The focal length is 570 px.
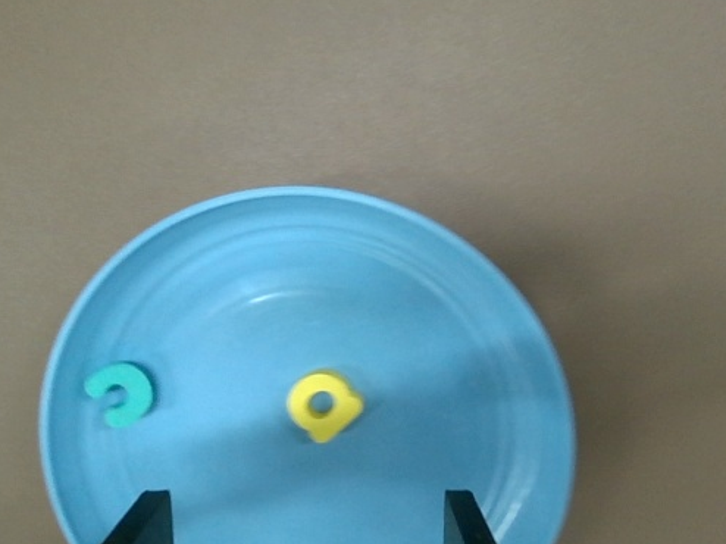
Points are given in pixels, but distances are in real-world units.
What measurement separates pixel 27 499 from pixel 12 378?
54 millimetres

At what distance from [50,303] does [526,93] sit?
0.203 meters

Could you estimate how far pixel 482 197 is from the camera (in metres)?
0.218

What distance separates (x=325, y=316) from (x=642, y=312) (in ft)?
0.401

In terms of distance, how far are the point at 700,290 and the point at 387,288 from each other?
12.0cm

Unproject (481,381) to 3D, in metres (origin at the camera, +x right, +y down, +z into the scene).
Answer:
(0.044, 0.042, 0.215)

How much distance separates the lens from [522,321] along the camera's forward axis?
0.198 metres

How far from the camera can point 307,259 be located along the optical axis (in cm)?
21.3

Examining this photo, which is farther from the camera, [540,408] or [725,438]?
[725,438]

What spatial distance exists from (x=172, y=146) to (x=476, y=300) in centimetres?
12.8

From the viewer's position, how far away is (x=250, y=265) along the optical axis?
8.44 inches

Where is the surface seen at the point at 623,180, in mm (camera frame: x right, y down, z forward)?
(97, -34, 216)

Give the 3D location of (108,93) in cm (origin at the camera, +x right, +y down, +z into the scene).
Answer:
(-9.7, -6.8, 21.6)

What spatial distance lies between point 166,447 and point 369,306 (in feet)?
0.330

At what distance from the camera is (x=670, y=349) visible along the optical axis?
0.223 metres

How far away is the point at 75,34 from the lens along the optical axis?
21.3 centimetres

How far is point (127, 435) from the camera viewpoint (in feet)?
0.728

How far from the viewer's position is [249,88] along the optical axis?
0.703ft

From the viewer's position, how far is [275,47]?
0.212m

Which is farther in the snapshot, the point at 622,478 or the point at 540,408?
the point at 622,478
